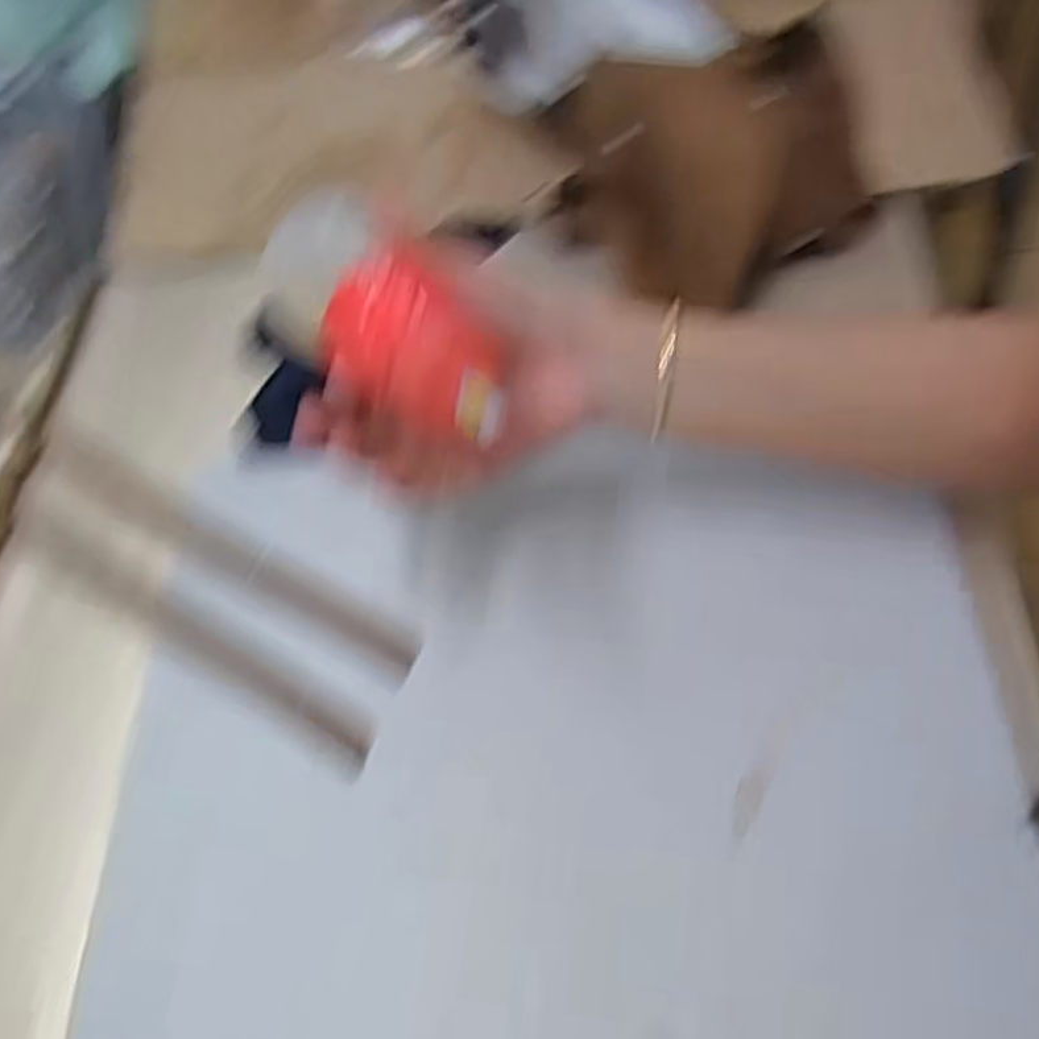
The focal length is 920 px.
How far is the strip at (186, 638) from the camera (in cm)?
46.7
